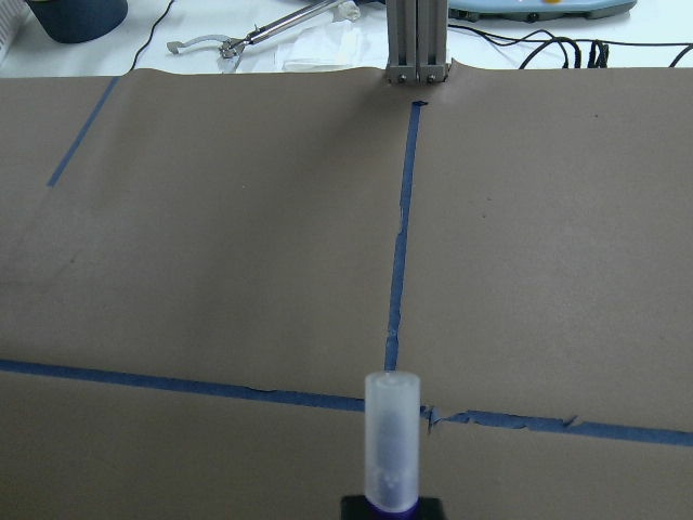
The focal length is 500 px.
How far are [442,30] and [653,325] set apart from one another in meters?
0.34

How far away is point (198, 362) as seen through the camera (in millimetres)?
416

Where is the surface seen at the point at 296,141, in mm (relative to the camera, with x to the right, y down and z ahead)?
(-57, -128, 549)

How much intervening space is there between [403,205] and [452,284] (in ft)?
0.32

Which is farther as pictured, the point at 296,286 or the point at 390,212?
the point at 390,212

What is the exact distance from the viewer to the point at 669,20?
0.74 m

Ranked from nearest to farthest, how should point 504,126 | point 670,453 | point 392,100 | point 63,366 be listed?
1. point 670,453
2. point 63,366
3. point 504,126
4. point 392,100

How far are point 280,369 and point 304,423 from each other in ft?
0.16

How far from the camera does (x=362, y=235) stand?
0.47 m

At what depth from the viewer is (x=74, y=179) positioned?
0.56 metres

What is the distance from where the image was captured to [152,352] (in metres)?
0.43

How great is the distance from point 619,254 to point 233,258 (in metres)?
0.34

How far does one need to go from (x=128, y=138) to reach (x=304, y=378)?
0.38 metres

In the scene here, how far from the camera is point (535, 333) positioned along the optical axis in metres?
0.39

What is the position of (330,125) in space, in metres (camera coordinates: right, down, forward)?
(-0.019, -0.148, 0.557)

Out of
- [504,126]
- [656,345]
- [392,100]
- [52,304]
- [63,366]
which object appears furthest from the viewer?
[392,100]

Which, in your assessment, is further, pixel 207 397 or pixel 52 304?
pixel 52 304

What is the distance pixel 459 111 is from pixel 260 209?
24.0 cm

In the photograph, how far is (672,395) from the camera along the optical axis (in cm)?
35.5

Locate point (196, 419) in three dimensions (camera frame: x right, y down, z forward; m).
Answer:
(-0.118, 0.126, 0.390)

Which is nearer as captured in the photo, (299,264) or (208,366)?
(208,366)

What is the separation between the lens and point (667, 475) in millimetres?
328

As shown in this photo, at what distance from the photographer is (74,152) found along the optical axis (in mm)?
587
